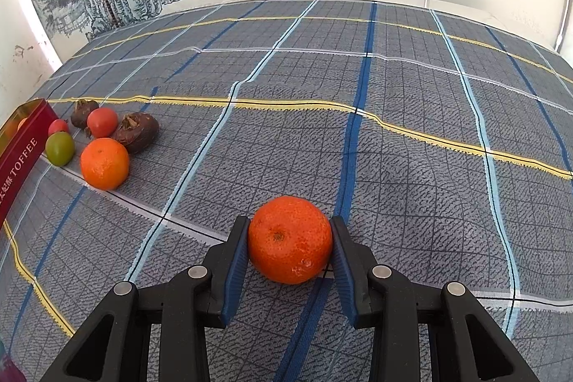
Prompt: Suppose a leash fixed at the camera lets a toy go as far as the orange seen at (290,241) at most. Could the toy get to the dark fruit seen at (136,133)?
Response: No

Prompt: A rangefinder aimed at the dark fruit seen at (136,133) accidentally measured the orange seen at (290,241) instead. Is the resulting reading for the dark fruit seen at (136,133) too high or too low?
Response: Too low

Prompt: Split the photo with one vertical cut so the orange seen at (290,241) and the dark fruit seen at (136,133) land in different parts: is the orange seen at (290,241) in the right or left part?
Response: Right

Prompt: Answer false or true: the orange seen at (290,241) is to the left of the dark fruit seen at (136,133).
Response: False

